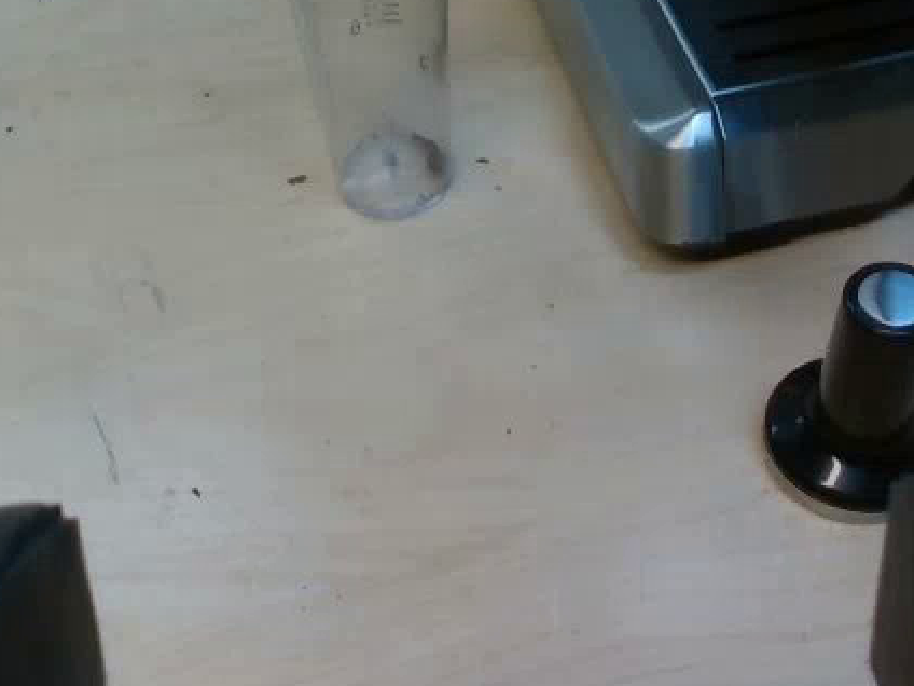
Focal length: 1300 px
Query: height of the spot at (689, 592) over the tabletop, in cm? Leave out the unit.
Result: 0
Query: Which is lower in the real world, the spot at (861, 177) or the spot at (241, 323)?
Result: spot at (241, 323)
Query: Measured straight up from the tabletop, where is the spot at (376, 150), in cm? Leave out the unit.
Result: 3
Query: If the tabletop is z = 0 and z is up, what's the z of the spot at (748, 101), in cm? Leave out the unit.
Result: 5
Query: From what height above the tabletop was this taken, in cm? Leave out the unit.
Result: 32
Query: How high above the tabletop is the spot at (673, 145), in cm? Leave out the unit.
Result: 5
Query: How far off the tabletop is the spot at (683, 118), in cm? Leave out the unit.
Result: 5
